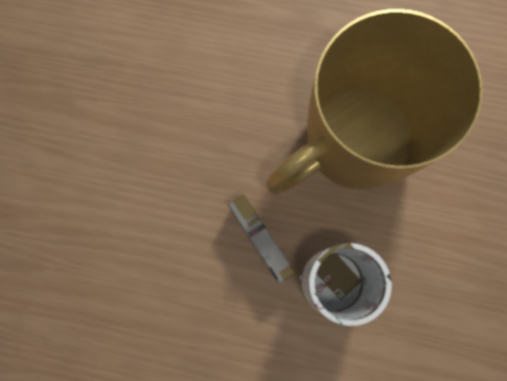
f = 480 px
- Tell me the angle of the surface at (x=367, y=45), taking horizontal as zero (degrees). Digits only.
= 88
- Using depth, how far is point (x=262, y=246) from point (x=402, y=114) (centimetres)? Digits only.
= 15.2
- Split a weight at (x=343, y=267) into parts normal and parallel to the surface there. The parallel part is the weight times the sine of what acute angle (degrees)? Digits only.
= 0
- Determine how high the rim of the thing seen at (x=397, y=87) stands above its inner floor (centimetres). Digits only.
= 10.3
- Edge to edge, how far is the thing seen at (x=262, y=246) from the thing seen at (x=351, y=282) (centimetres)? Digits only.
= 0.6
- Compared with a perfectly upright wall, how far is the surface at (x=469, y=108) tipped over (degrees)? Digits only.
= 0
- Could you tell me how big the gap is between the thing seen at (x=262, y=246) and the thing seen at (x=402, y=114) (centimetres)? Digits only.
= 1.8
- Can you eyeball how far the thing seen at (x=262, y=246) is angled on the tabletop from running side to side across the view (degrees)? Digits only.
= 57
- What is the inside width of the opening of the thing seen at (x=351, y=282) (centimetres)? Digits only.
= 4.2
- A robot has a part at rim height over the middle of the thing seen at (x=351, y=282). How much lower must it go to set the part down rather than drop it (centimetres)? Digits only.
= 7.0
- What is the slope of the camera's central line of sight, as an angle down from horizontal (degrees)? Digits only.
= 80
